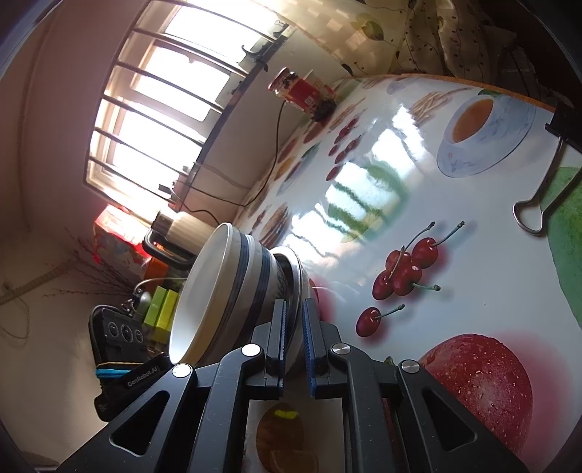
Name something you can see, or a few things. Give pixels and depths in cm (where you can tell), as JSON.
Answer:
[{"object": "striped bowls", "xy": [226, 287], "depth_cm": 10.6}, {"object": "binder clip", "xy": [546, 182]}]

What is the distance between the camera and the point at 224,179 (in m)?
0.73

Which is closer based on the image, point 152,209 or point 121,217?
point 121,217

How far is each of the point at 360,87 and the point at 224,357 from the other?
43.3cm

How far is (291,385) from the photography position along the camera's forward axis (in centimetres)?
14.5

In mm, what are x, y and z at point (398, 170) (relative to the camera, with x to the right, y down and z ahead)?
(85, -61, 156)

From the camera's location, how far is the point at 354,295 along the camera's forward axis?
0.464ft

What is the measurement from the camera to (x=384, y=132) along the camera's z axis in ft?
0.63

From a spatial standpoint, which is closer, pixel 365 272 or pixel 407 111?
pixel 365 272

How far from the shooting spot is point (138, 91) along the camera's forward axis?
0.54 metres

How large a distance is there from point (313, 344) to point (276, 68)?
689 millimetres

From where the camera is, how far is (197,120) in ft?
2.15

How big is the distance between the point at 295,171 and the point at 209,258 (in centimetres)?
26.1

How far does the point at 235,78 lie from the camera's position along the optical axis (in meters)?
0.55

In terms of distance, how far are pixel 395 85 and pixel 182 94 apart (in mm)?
714

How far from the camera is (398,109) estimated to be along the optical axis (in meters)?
0.18

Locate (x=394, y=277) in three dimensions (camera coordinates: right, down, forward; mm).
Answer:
(61, 17, 120)

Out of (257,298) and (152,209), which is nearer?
(257,298)
